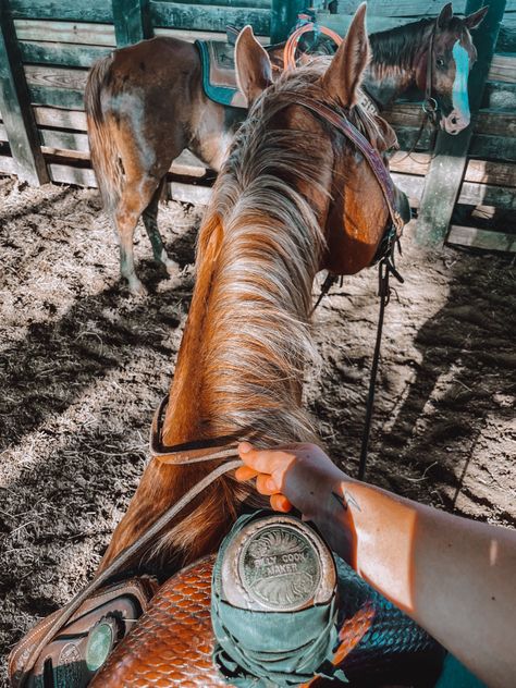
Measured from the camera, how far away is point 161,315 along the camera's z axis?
341 cm

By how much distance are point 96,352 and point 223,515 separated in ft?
8.15

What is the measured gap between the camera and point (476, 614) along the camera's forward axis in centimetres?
44

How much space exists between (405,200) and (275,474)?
1837mm

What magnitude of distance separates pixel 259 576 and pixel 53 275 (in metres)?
3.79

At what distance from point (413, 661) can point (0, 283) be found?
3.95 meters

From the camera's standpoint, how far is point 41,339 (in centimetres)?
312

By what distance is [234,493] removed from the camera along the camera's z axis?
0.86 meters

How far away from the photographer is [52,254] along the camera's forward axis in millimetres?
3945

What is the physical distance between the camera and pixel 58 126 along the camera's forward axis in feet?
15.5

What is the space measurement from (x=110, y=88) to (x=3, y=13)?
2.05 metres

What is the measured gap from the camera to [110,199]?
3682mm

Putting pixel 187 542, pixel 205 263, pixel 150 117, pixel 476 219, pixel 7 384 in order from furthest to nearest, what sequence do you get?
pixel 476 219 → pixel 150 117 → pixel 7 384 → pixel 205 263 → pixel 187 542

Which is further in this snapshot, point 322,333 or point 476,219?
point 476,219

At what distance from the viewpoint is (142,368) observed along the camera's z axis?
296 centimetres

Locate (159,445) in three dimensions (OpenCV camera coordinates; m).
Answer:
(-0.22, 0.23, 0.94)

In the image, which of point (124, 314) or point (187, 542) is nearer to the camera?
point (187, 542)

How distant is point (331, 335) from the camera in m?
3.21

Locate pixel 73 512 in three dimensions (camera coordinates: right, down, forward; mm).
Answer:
(-958, 873, 2160)

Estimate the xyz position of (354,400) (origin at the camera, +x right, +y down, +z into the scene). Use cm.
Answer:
(63, 37, 272)

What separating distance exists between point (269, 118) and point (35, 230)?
387 cm

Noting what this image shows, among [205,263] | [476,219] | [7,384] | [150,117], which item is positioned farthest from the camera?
[476,219]

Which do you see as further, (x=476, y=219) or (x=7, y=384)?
(x=476, y=219)
